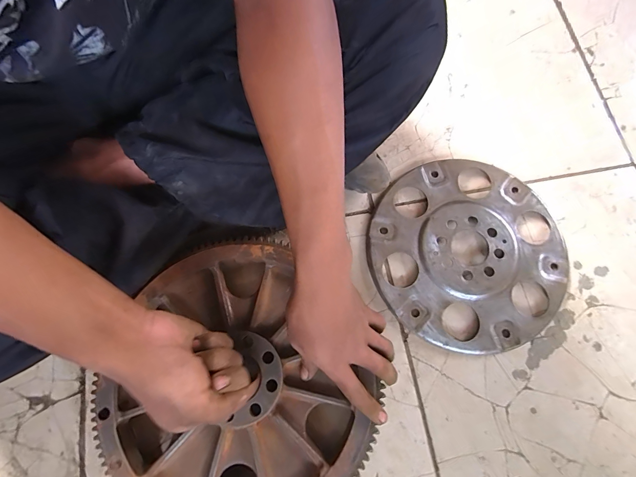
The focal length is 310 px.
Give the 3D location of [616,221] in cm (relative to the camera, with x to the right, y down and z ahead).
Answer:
(42.4, -2.4, 44.5)

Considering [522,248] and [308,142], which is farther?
[522,248]

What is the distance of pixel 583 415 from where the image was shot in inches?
14.72

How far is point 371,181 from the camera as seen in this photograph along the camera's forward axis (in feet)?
1.236

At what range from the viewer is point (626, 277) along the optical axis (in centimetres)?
42.1

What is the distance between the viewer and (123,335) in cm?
24.7

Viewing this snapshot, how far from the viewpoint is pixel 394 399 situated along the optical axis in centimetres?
38.3

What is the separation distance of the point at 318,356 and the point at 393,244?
0.197 metres

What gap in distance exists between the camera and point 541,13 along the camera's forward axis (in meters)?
0.552

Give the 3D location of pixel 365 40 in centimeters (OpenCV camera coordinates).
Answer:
(4.3, -17.6, 27.9)

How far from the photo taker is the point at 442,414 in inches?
14.86

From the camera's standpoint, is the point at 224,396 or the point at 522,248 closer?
the point at 224,396

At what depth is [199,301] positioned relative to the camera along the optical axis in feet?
1.235

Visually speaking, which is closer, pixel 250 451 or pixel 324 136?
pixel 324 136

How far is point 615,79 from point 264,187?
0.601 meters

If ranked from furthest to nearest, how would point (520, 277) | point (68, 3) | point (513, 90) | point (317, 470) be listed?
point (513, 90) > point (520, 277) > point (317, 470) > point (68, 3)

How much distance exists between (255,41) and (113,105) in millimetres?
257

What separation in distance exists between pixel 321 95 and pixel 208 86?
0.137 metres

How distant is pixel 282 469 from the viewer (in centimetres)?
33.2

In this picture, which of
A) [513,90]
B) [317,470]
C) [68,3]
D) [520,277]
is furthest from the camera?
[513,90]

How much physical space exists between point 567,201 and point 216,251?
1.619ft

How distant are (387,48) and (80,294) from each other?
1.071 feet

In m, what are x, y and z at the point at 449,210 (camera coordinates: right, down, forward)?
(0.182, -0.039, 0.435)
